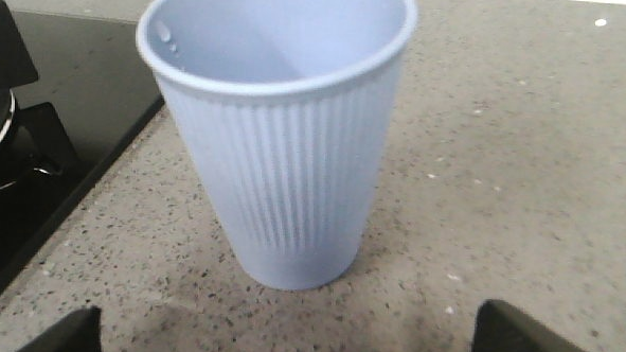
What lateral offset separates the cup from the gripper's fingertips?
left by 1.2 cm
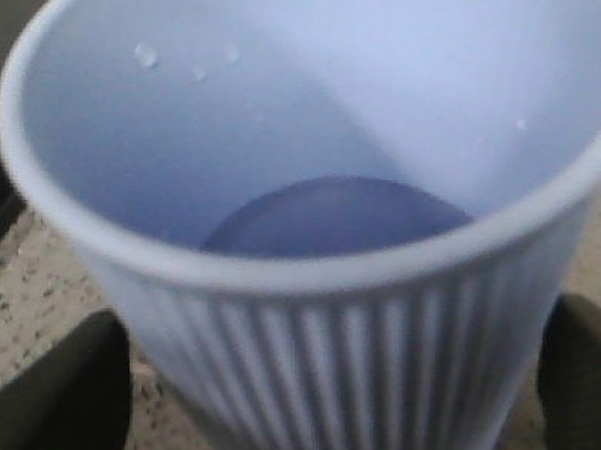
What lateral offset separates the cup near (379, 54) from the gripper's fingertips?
right by 0.7 cm
